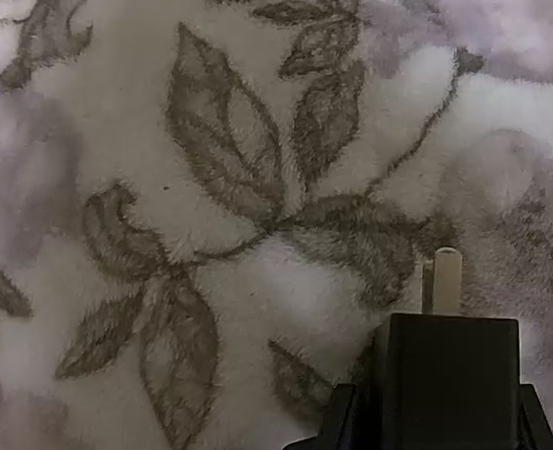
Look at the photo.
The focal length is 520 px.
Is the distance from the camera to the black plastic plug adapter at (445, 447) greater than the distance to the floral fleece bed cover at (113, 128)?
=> No.
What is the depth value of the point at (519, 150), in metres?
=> 0.137 m.
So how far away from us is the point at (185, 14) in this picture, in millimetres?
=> 142 mm.
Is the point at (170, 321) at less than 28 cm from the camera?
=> Yes.
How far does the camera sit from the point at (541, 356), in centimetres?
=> 12.5 cm.
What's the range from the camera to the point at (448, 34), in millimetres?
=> 145 mm.
